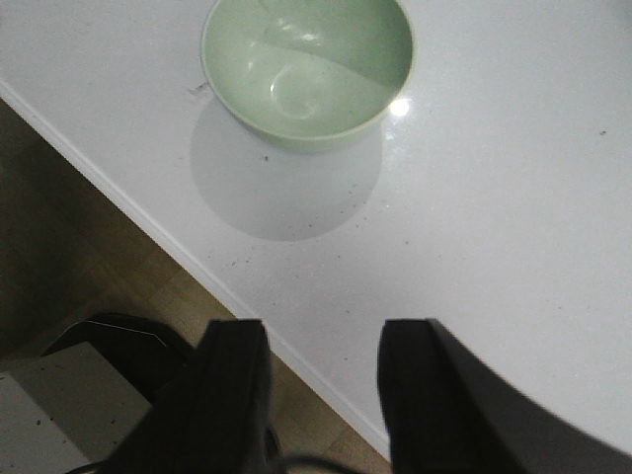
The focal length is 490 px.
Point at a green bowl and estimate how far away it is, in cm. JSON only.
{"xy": [308, 71], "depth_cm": 35.3}
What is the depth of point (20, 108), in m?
0.358
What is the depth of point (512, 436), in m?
0.070
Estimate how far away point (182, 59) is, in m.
0.371
